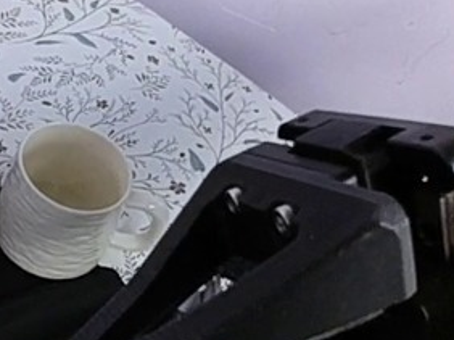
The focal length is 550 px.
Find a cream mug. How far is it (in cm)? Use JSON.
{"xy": [66, 229], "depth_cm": 38.1}
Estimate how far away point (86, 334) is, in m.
0.122
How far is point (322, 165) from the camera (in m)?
0.130
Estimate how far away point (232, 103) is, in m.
0.690
